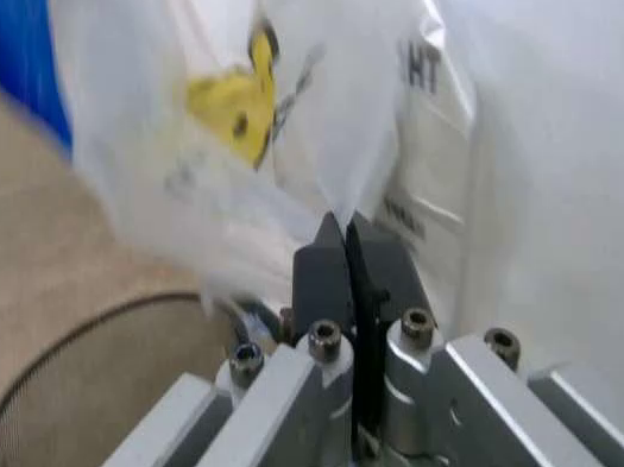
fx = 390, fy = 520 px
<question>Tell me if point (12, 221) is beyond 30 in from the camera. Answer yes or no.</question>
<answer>yes</answer>
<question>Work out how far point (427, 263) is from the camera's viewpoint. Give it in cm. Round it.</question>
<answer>~45 cm</answer>
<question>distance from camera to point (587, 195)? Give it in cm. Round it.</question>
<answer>~31 cm</answer>
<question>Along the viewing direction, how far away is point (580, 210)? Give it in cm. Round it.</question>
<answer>~32 cm</answer>
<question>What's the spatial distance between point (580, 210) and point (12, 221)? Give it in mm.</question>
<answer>~1997 mm</answer>
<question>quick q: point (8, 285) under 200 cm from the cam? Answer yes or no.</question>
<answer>yes</answer>
